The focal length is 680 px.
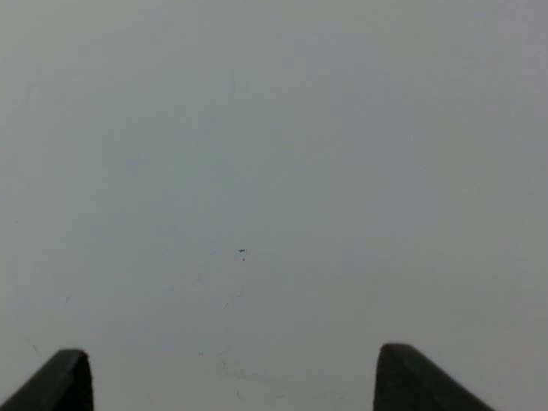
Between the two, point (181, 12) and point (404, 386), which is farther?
point (181, 12)

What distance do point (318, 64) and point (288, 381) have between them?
0.262 m

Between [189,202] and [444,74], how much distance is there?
20.0cm

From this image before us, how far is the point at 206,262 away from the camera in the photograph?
0.522 m

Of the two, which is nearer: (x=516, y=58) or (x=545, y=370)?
(x=516, y=58)

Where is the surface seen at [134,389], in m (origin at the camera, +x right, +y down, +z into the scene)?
(-0.129, 0.171, 0.620)

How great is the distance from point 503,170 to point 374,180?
0.250 feet

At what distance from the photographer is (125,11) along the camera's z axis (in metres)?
0.451

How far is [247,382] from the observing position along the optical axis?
0.566 metres

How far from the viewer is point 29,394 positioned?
9.3cm

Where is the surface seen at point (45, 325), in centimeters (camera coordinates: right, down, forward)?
(-21.3, 11.3, 61.9)

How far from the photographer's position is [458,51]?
0.401m

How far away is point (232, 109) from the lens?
0.458 metres

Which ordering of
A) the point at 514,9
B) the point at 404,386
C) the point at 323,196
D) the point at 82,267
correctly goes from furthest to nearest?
the point at 82,267, the point at 323,196, the point at 514,9, the point at 404,386

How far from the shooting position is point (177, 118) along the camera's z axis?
47.3cm

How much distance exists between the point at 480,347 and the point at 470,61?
0.650 ft

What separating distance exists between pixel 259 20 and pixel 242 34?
0.015m

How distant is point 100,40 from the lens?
465 millimetres

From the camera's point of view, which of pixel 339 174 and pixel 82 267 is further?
pixel 82 267

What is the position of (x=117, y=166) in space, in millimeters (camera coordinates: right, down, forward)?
(-119, -29, 508)

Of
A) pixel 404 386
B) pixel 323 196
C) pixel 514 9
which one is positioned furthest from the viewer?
pixel 323 196

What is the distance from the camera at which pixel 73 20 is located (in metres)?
0.465

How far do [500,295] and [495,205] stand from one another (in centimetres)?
6.5
